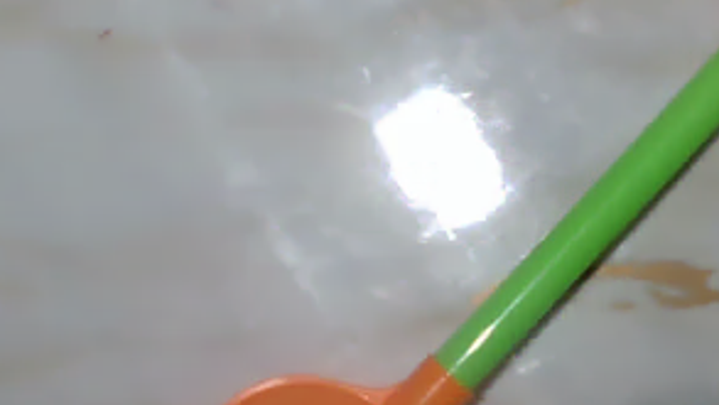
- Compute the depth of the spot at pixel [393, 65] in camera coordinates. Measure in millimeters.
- Roughly 433 millimeters
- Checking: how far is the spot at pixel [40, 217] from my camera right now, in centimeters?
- Roughly 44.8 centimeters
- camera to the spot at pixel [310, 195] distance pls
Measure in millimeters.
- Roughly 434 millimeters
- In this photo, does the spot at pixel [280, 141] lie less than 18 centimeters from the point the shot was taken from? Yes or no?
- No
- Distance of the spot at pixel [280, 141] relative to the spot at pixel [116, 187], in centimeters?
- Roughly 6.5 centimeters
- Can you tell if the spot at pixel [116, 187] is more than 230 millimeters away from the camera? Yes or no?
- Yes
